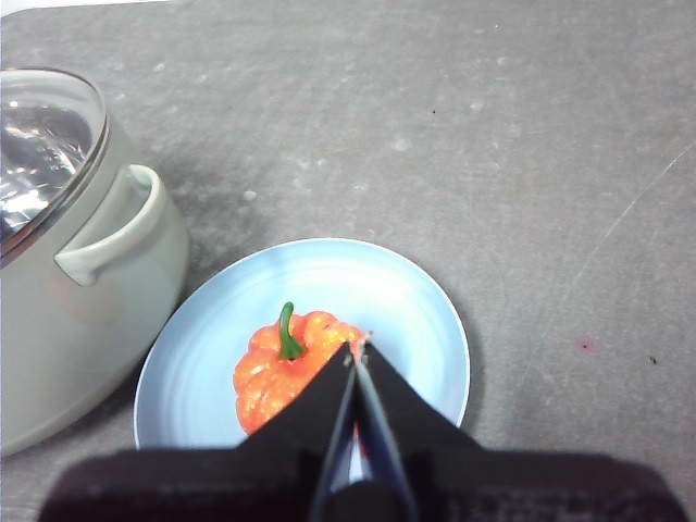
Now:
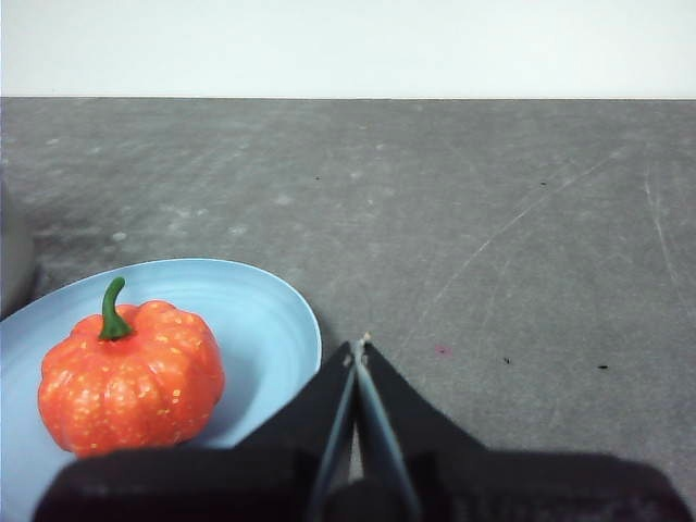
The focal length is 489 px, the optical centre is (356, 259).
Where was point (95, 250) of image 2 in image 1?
[231, 212]
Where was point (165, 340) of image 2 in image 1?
hidden
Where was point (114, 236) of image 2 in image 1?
[245, 195]
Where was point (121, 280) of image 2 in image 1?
[290, 303]
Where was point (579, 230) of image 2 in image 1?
out of view
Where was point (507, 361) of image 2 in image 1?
[653, 361]
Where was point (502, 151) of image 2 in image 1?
[650, 65]
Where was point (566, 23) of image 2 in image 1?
out of view
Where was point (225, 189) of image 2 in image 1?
[339, 130]
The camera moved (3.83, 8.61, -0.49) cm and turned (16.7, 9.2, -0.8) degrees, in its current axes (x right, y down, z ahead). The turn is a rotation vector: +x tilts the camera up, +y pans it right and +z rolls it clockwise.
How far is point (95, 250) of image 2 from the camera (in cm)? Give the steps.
Match in image 1: (231, 212)
Lens distortion: small
Corrected for the turn = (231, 212) rotated by (-16.7, -9.2, 0.8) degrees = (140, 355)
Parallax in y = 355 - 250 = 105 px
Pixels from centre = 355 - 259 = 96 px
Depth = (focal length * move down - pixels from centre * move ahead) / parallax = (489 * 8.61 - 96 * (-0.49)) / 105 = (4210.29 - (-47.04)) / 105 = 4257.33 / 105 = 40.5 cm
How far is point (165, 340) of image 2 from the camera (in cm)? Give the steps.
Match in image 1: hidden, so can't triangulate
Depth: about 22.7 cm
